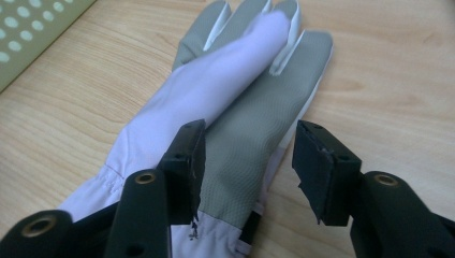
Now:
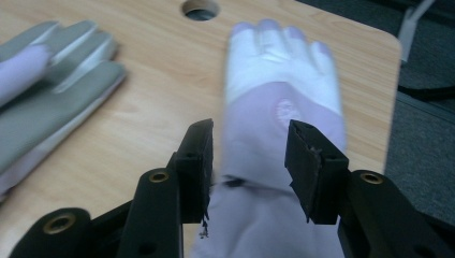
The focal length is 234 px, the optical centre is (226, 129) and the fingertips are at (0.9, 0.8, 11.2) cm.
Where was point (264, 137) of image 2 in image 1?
out of view
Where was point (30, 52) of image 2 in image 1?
[270, 20]
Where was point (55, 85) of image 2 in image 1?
[270, 65]
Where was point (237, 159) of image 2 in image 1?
out of view
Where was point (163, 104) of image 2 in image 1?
[393, 75]
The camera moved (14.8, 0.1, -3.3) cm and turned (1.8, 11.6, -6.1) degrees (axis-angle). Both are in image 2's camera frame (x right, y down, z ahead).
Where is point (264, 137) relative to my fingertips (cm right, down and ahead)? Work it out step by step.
In image 1: out of view, so can't triangulate
Estimated depth ~ 16.9 cm
Right of the camera = (x - centre x) * depth / focal length = (264 - 226) * 16.9 / 234 = 2.7 cm
Down from the camera = (y - centre y) * depth / focal length = (137 - 129) * 16.9 / 234 = 0.6 cm
Offset = (right, down, depth) - fingertips = (2.7, 0.6, 16.9) - (0.9, 0.8, 11.2) = (1.8, -0.2, 5.7) cm
Between the fingers? no
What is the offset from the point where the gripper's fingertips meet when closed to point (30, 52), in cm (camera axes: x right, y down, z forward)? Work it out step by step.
In image 1: (270, 20)
Lens distortion: small
With the camera's turn undone = (270, 20) rotated by (-1.8, -11.6, 6.1) degrees = (232, 34)
Parallax in x = 232 - 30 = 202 px
Pixels from centre = 232 - 226 = 6 px
Depth = (focal length * move right - pixels from centre * move ahead) / parallax = (234 * 14.8 - 6 * (-3.3)) / 202 = (3463.2 - (-19.8)) / 202 = 3483 / 202 = 17.2 cm
Right of the camera ~ -14.6 cm
Down from the camera ~ -5.8 cm
Offset = (right, down, depth) - fingertips = (-14.6, -5.8, 17.2) - (0.9, 0.8, 11.2) = (-15.5, -6.6, 6.0) cm
Between the fingers? no
